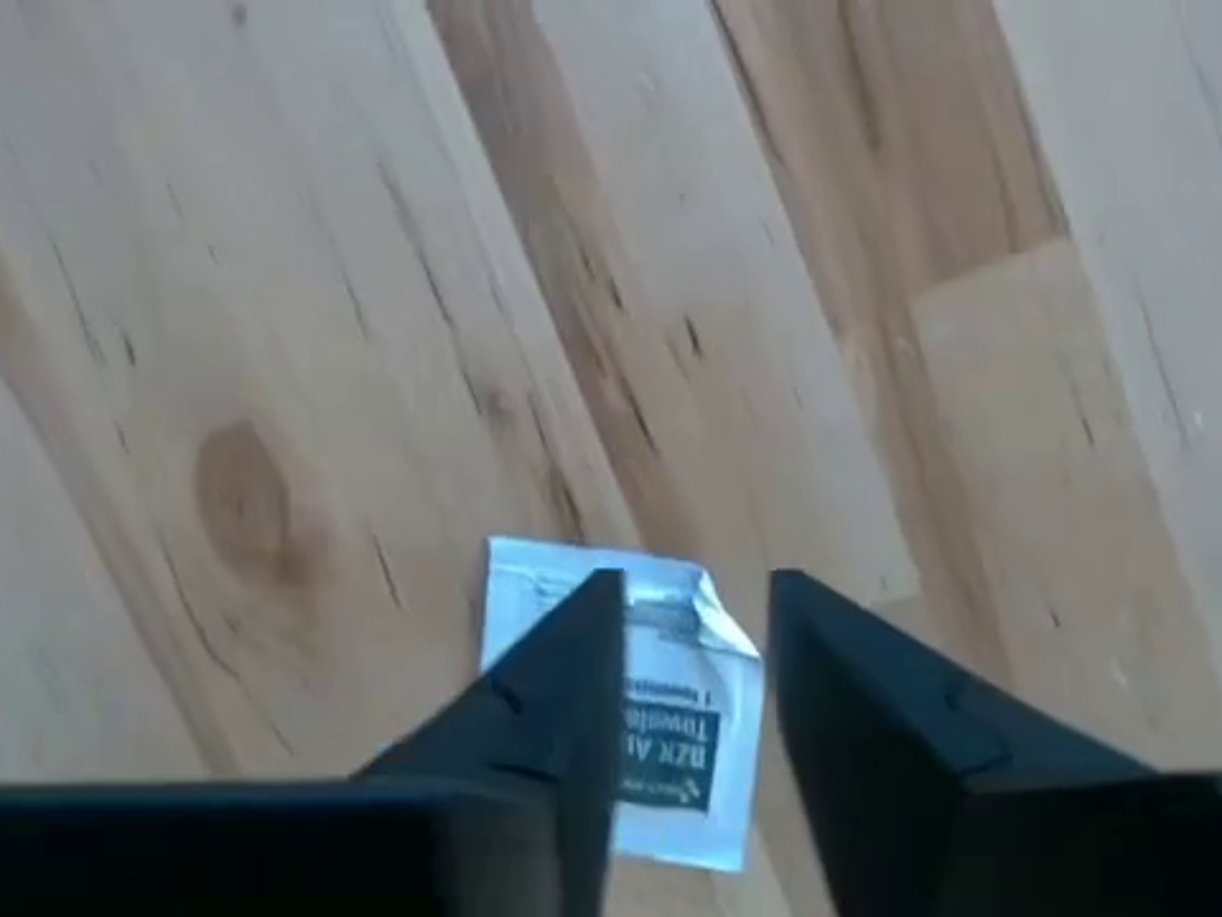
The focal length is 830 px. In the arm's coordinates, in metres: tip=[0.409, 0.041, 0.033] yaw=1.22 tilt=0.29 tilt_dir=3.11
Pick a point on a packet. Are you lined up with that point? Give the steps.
Packet: at (650, 719)
Where the gripper would land: (709, 551)
Gap right in the picture ~ -0.011 m
Gap up in the picture ~ -0.032 m
Picture right, in the arm's axes = (cos(yaw), sin(yaw)) = (cos(1.22), sin(1.22)) = (0.344, 0.939)
Picture up, in the arm's axes = (-sin(yaw), cos(yaw)) = (-0.939, 0.344)
Move = gap right * picture right + gap up * picture up = -0.011 * (0.344, 0.939) + (-0.032) * (-0.939, 0.344) = (0.026, -0.021) m
Target = tip + move = (0.409, 0.041) + (0.026, -0.021) = (0.435, 0.020) m
Distance to move = sqrt(0.026**2 + (-0.021)**2) = 0.033 m
Lined up (within 0.02 m)? 0.033 >= 0.02, so no
